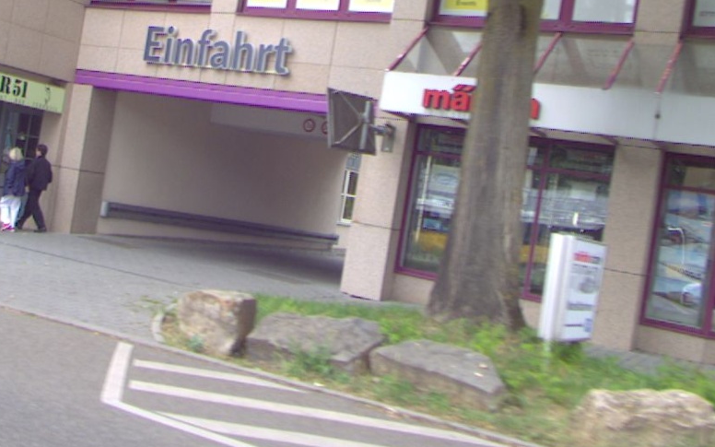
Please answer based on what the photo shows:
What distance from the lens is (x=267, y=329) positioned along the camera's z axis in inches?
321

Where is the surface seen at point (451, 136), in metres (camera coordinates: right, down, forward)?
(1.48, -1.38, 15.23)

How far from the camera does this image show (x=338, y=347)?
7857 mm

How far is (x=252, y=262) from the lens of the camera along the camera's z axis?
63.3 feet

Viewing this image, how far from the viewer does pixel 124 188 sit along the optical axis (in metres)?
19.3

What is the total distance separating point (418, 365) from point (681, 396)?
193 cm

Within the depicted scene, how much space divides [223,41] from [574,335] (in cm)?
1000

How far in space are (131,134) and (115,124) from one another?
23.2 inches

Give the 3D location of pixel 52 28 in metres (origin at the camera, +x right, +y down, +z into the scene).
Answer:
(-6.04, -3.71, 17.20)

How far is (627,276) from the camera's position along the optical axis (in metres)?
13.2

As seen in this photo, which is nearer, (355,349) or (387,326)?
(355,349)

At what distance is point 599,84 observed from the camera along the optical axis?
1365cm

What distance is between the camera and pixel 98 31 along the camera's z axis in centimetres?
1786

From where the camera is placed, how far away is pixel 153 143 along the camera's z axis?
1990cm

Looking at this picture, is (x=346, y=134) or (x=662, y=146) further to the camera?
(x=346, y=134)

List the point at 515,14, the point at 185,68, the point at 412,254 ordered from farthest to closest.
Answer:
the point at 185,68, the point at 412,254, the point at 515,14

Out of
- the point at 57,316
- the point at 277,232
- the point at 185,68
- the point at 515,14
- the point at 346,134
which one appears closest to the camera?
the point at 57,316

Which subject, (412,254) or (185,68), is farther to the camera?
(185,68)

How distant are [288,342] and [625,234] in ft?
22.6

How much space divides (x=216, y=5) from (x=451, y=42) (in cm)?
466

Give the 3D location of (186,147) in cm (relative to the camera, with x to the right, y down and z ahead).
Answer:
(-404, -171, 2102)

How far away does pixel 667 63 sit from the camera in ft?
43.0

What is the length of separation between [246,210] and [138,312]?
1437 cm
